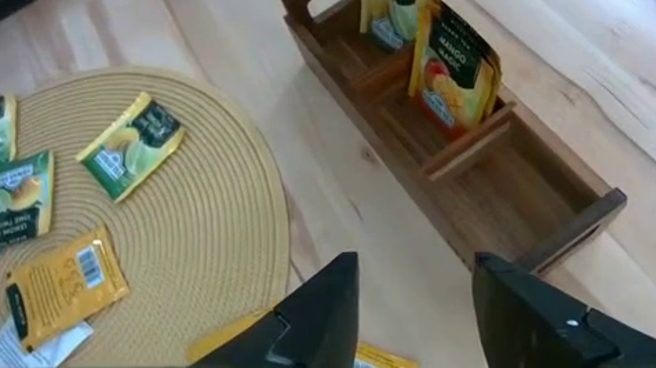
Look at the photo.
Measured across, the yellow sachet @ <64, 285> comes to 0.078 m.
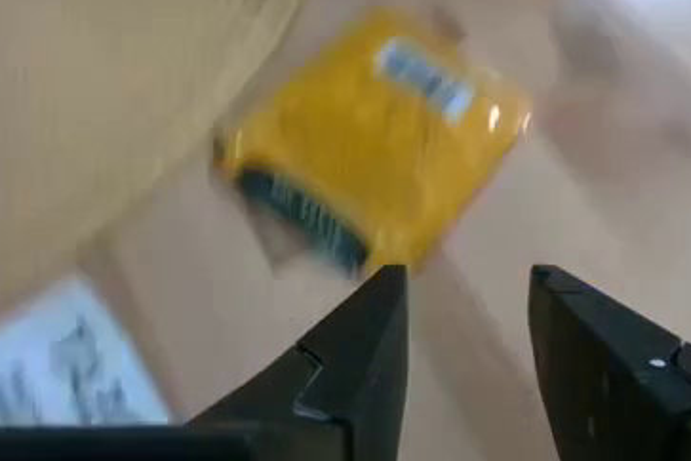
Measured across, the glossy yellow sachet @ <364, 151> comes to 0.061 m.
